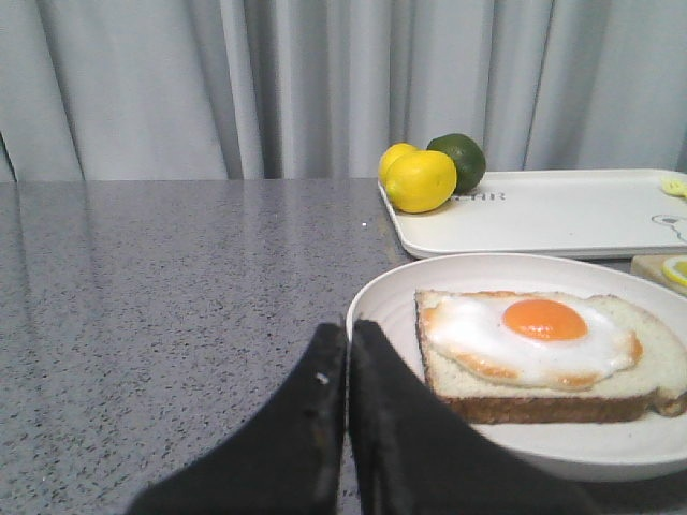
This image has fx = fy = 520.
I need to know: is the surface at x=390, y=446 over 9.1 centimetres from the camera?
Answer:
no
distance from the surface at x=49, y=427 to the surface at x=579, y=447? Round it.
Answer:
About 24 centimetres apart.
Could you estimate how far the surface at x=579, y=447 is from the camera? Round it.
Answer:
The surface at x=579, y=447 sits about 23 centimetres away.
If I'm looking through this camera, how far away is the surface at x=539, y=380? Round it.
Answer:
24 centimetres or so.
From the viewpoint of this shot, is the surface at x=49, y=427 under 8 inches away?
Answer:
no
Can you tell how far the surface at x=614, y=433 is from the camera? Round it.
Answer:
Looks like 24 centimetres.
